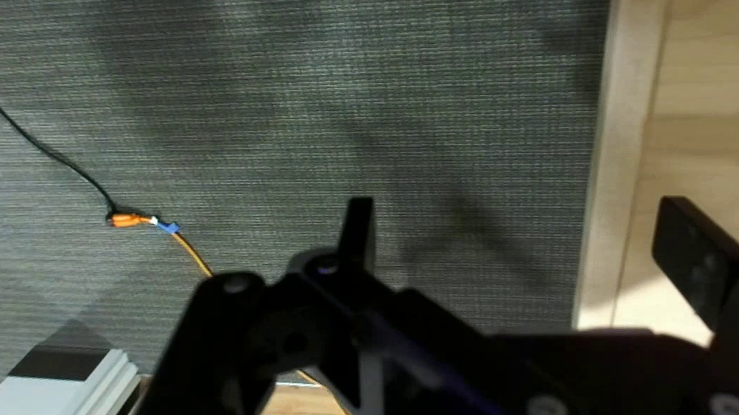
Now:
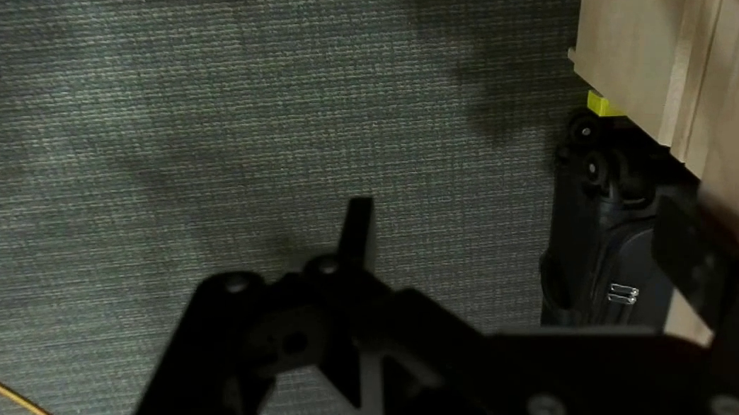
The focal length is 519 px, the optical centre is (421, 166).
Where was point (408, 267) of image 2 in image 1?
[563, 236]
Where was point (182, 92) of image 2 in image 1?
[397, 70]
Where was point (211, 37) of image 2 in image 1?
[427, 27]
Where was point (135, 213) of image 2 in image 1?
[345, 166]
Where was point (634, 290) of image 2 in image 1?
out of view
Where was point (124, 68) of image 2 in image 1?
[355, 49]
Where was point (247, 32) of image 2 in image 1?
[456, 24]
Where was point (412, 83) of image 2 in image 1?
[592, 73]
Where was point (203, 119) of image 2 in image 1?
[409, 93]
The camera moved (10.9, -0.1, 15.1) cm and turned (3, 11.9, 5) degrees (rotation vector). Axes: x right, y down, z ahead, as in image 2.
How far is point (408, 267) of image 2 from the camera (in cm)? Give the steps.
In image 1: (563, 236)
Lens distortion: small
Corrected for the turn = (563, 236) rotated by (-3, -11.9, -5) degrees = (459, 253)
Parallax in x = 459 − 408 = 51 px
Pixels from centre = 459 − 421 = 38 px
Depth = (focal length × move right − pixels from centre × move ahead) / parallax = (519 × 10.9 − 38 × 15.1) / 51 = (5657.1 − 573.8) / 51 = 5083.3 / 51 = 99.7 cm
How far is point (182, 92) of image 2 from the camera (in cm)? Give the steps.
In image 1: (397, 70)
Lens distortion: small
Corrected for the turn = (397, 70) rotated by (-3, -11.9, -5) degrees = (280, 102)
Parallax in x = 280 − 182 = 98 px
Pixels from centre = 280 − 421 = -141 px
Depth = (focal length × move right − pixels from centre × move ahead) / parallax = (519 × 10.9 − (-141) × 15.1) / 98 = (5657.1 − (-2129.1)) / 98 = 7786.2 / 98 = 79.5 cm
